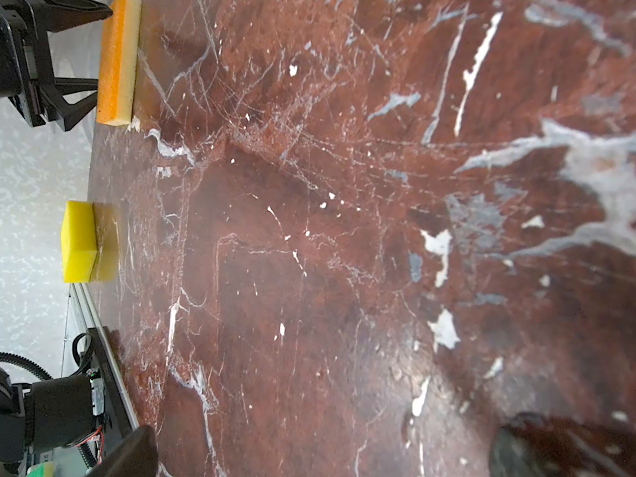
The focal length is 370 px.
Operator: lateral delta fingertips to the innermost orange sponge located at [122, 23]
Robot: 194 mm left
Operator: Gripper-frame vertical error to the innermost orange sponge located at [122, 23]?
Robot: 100 mm up
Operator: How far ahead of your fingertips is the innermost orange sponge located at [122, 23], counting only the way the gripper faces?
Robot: 360 mm
